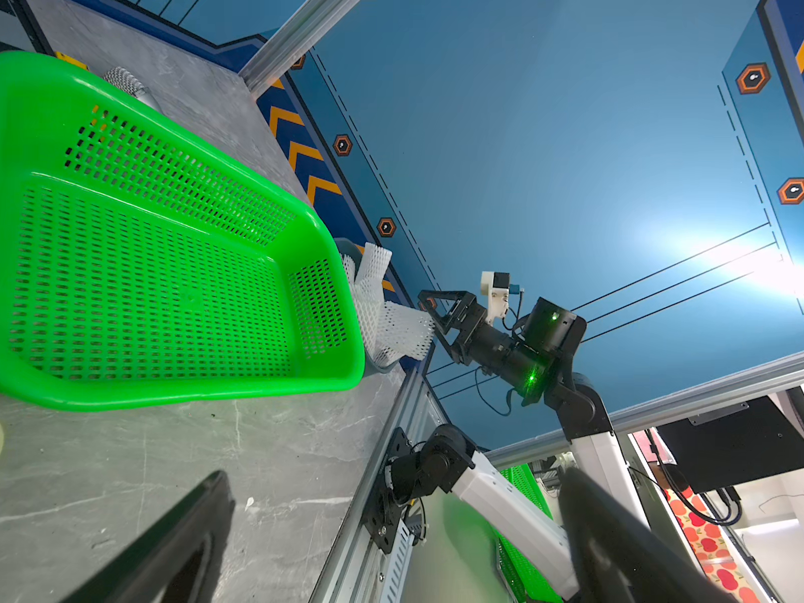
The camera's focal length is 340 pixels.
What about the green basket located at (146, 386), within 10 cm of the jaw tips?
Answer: no
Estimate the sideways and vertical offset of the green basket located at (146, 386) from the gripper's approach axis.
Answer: left by 16.8 cm, down by 6.4 cm
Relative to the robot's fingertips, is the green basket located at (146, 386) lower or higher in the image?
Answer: higher
